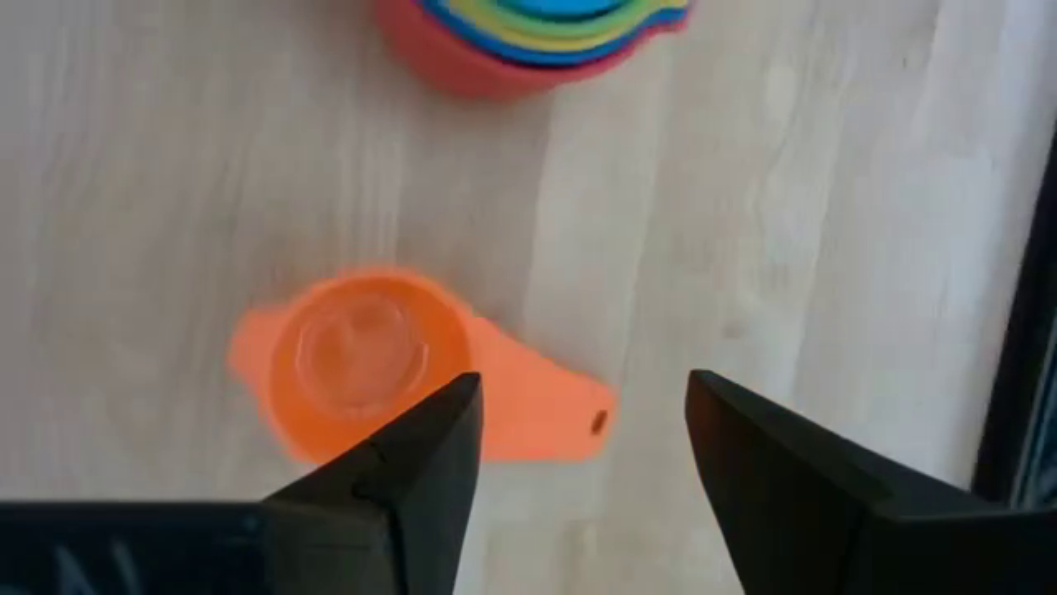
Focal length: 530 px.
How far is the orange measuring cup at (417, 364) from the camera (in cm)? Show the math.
Actual span ≈ 10.7 cm
Endpoints: (230, 366), (555, 363)
Apparent span = √((555 − 230)² + (366 − 363)²) = 325 px
Distance from the camera = focal length × actual span / apparent span = 530 × 10.7 / 325 = 17.4 cm
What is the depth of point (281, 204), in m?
0.159
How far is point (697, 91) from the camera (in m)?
0.208
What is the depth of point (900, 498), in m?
0.058
